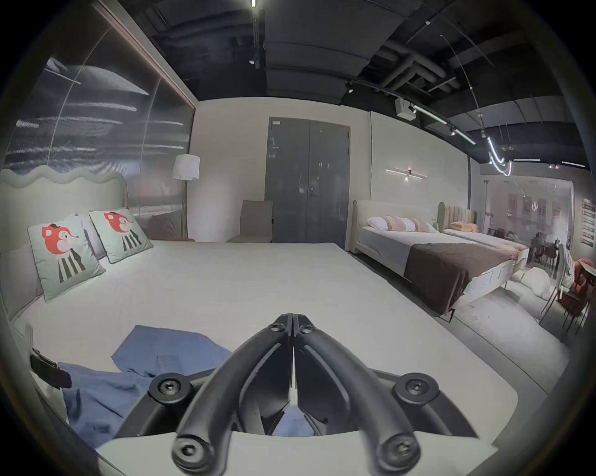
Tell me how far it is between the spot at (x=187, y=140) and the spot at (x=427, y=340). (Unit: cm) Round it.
358 centimetres
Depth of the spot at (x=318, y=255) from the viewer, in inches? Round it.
44 inches
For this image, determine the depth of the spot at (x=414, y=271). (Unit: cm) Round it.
151 centimetres
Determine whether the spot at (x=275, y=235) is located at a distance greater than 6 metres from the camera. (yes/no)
no
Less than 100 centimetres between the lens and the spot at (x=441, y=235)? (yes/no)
no
